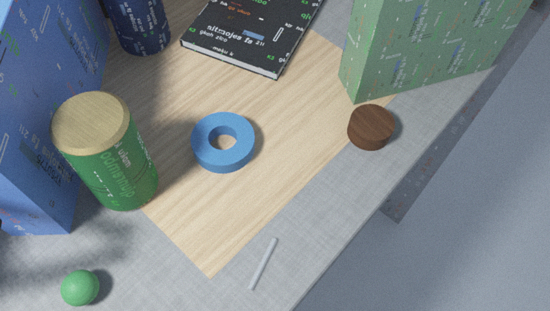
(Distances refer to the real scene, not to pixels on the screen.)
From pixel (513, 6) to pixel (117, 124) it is 419 mm.
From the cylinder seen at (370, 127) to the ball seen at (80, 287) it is 330 mm.
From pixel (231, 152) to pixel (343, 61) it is 177 mm.
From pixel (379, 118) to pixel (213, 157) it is 190 mm.
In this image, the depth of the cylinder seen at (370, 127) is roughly 479 mm.
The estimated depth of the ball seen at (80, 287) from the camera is 377 mm.
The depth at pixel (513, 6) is 459 mm.
